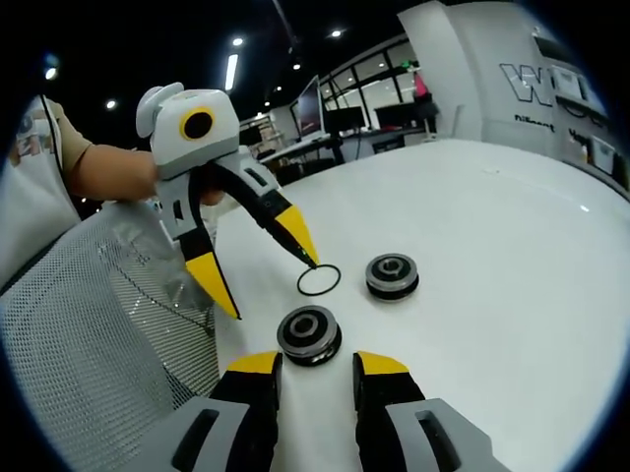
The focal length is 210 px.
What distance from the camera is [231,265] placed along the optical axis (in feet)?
0.902

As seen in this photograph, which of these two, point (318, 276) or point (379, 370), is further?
point (318, 276)

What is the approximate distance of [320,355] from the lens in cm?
11.8

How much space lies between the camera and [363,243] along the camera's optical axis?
23.0 centimetres

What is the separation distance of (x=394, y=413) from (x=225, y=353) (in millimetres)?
149

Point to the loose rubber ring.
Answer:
[318, 280]

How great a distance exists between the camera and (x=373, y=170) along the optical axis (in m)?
0.500

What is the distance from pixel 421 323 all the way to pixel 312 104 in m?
0.791

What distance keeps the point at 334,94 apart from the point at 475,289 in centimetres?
426.0

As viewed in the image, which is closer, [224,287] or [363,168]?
[224,287]

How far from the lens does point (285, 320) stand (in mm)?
143

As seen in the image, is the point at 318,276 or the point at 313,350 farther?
the point at 318,276

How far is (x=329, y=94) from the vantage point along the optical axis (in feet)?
10.657

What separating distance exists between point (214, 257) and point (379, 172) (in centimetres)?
45.5

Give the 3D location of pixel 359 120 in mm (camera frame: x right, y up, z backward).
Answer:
(511, 1567, -2130)

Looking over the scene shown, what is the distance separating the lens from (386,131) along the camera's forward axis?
1714 mm

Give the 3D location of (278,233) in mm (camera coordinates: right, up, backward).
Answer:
(-31, 13, -161)

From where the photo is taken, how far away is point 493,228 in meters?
0.178
